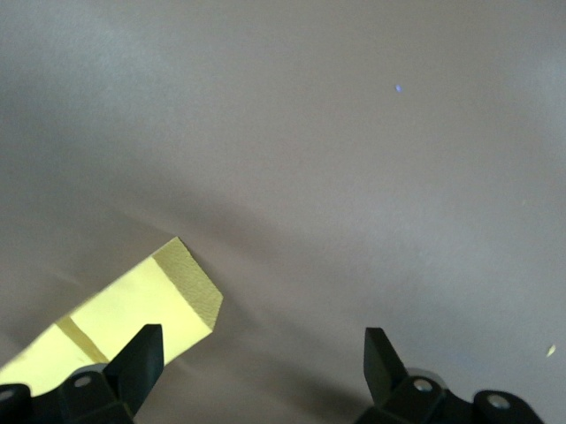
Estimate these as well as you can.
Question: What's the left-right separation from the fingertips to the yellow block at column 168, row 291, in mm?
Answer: About 60 millimeters to the left, I think.

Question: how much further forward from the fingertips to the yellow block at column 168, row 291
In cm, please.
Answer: Around 4 centimeters forward.

